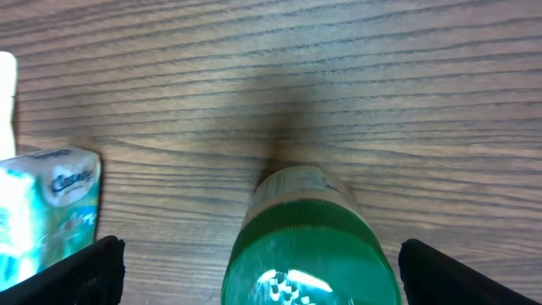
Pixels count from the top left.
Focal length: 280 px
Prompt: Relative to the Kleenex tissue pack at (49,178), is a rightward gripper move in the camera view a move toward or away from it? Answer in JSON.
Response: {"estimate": "away from"}

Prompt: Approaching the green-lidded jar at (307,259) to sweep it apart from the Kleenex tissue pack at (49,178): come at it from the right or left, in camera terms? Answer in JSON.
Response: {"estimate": "left"}

